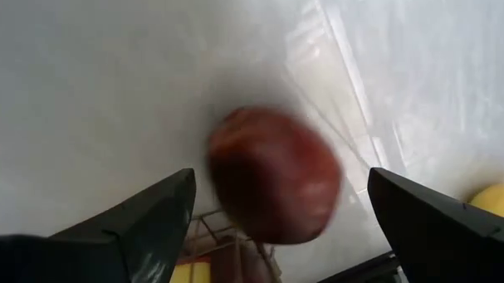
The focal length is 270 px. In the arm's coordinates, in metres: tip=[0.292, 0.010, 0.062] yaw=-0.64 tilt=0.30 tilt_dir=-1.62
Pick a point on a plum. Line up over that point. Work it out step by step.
Plum: pixel (274, 187)
Going straight down, the gripper lands at: (271, 146)
Gap right in the picture ≈ 0.000 m
Gap up in the picture ≈ -0.017 m
Picture right, in the arm's axes = (cos(yaw), sin(yaw)) = (cos(-0.64), sin(-0.64)) = (0.802, -0.597)
Picture up, in the arm's axes = (-sin(yaw), cos(yaw)) = (0.597, 0.802)
Move = gap right × picture right + gap up × picture up = 0.000 × (0.802, -0.597) + (-0.017) × (0.597, 0.802) = (-0.010, -0.014) m
Target = tip + move = (0.292, 0.010) + (-0.010, -0.014) = (0.282, -0.004) m
Distance to move = √((-0.010)² + (-0.014)²) = 0.017 m
Lined up to begin with (within 0.02 m)? 0.017 < 0.02, so yes
